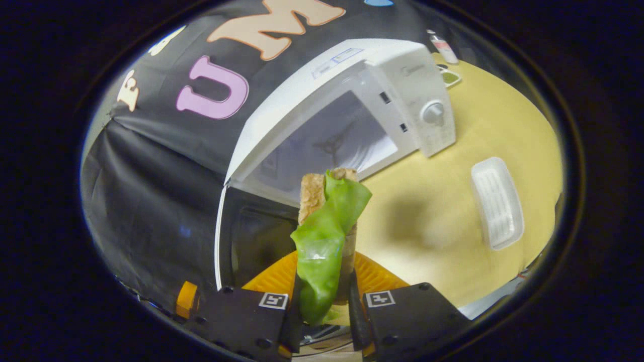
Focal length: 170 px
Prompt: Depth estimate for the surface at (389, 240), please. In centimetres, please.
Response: approx. 28.3 centimetres

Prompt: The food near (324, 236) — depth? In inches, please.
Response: approx. 3.7 inches

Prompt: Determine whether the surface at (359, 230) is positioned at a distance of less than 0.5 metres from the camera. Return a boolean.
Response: true

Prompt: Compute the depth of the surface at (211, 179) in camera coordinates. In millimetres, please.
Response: approx. 675 millimetres

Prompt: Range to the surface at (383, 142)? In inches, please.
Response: approx. 12.6 inches

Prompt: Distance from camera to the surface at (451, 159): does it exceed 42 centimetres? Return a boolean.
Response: false

